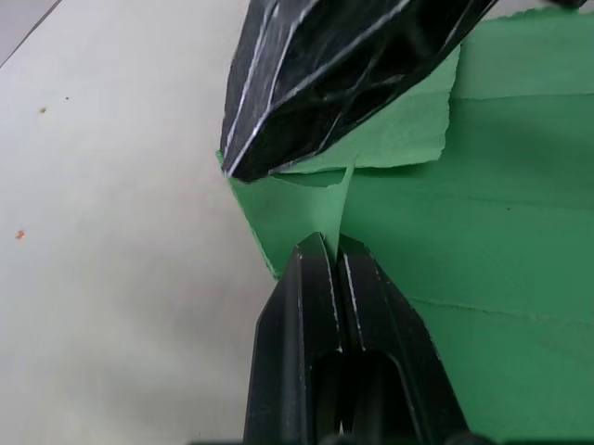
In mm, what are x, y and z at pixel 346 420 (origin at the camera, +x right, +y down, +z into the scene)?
(8, 34, 61)

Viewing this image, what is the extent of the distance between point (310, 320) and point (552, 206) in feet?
0.26

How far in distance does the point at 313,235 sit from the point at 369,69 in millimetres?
44

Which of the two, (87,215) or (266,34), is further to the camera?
(87,215)

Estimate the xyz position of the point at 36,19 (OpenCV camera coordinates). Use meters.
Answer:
(-0.168, -0.130, 0.232)

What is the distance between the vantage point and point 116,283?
4.82 inches

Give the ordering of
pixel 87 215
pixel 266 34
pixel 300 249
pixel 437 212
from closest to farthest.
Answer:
pixel 266 34
pixel 300 249
pixel 437 212
pixel 87 215

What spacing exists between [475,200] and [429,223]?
0.02 metres

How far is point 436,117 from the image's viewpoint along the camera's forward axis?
0.12 m

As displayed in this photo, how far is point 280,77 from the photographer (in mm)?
60

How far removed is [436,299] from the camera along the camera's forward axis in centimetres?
9.2

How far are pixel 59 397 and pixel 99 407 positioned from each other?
0.01 meters

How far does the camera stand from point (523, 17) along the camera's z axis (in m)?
0.13

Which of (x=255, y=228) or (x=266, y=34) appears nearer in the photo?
(x=266, y=34)

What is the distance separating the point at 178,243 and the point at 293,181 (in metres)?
0.04

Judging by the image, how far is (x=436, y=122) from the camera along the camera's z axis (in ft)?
0.39

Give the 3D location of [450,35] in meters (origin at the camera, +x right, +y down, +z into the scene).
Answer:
(0.028, -0.034, 0.065)

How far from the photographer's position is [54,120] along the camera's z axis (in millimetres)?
177

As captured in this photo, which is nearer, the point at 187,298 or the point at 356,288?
the point at 356,288

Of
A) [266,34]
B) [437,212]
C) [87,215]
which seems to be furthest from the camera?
[87,215]

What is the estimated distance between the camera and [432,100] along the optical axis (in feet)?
0.40

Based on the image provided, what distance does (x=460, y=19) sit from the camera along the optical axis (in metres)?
0.06

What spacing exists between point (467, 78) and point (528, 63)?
2.0cm
